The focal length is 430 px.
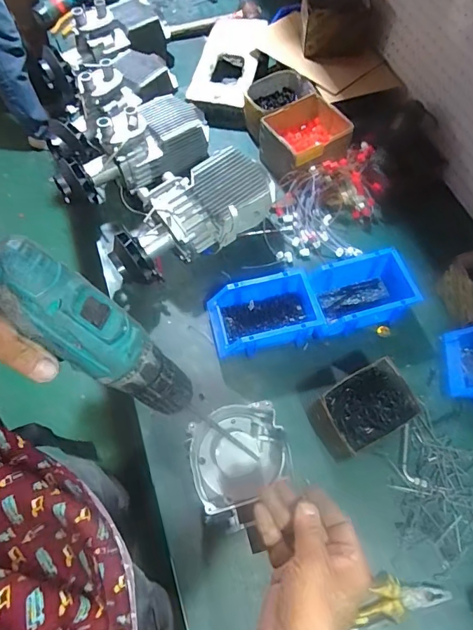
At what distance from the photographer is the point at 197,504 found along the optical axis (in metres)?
0.668

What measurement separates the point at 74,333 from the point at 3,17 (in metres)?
1.697

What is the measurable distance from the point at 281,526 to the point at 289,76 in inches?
37.59

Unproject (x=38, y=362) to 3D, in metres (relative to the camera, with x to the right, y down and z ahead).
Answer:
(-0.146, 0.035, 0.315)

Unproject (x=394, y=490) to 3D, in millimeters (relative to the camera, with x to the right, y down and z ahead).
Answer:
(245, 273, 664)

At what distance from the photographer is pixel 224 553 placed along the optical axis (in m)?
0.634

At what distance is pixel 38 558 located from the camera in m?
0.286

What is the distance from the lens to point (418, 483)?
2.167ft

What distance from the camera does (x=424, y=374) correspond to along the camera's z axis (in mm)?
730

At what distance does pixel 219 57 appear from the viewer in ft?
3.555

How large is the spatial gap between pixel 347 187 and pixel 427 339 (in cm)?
35.2

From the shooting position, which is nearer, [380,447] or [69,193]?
[380,447]

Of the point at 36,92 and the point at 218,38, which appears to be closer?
the point at 218,38

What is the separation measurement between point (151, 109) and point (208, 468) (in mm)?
716

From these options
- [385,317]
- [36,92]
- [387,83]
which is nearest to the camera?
[385,317]

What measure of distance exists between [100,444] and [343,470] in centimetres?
97.5

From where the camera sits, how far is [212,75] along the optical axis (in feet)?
3.546

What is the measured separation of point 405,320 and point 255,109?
565mm

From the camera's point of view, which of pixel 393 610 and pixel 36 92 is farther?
pixel 36 92

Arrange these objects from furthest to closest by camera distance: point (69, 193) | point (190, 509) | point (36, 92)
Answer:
1. point (36, 92)
2. point (69, 193)
3. point (190, 509)

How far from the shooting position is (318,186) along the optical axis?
2.883ft

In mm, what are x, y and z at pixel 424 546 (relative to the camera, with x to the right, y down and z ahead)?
(275, 337, 624)

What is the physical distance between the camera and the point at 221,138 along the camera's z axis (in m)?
1.054
